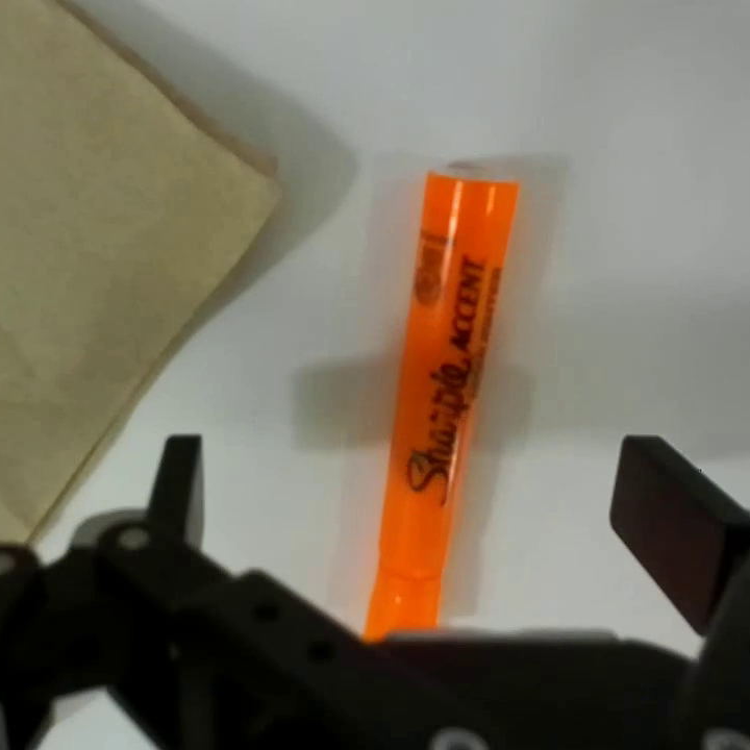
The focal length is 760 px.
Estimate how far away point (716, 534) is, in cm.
12.6
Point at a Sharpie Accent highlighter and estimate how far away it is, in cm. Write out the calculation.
Pixel: (443, 385)
Opposite edges: (395, 403), (473, 414)
Size in pixels = √((473 - 395)² + (414 - 403)²) = 79 px
True size ≈ 1.6 cm
Depth = focal length × true size / size in pixels = 760 × 1.6 / 79 = 15.4 cm
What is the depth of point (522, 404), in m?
0.177
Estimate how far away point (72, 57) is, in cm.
14.3
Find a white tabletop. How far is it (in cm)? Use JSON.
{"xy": [717, 189], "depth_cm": 15.8}
